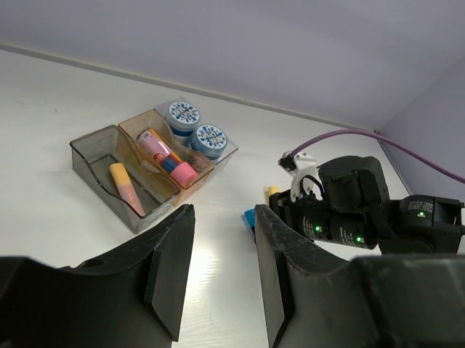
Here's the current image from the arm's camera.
* **the orange highlighter at x=127, y=188 lateral offset from jaws (cm; use signs: + is right):** -16.5
* **pixel of the tan bin:** x=138, y=123
